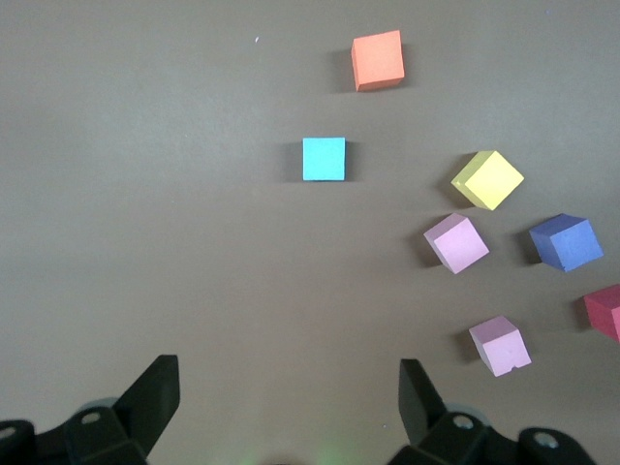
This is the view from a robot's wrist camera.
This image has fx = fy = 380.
Estimate the left/right move needed to align the gripper with the sky-blue block at x=323, y=158. Use centimetres. Just the number. Use signs: + is right. +2.4
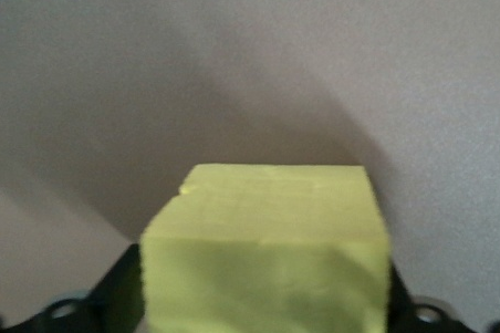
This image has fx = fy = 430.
Estimate the left/right move needed to align the gripper with the yellow block at x=266, y=280. Use centimetres. Just the number. Count right as positive. +0.6
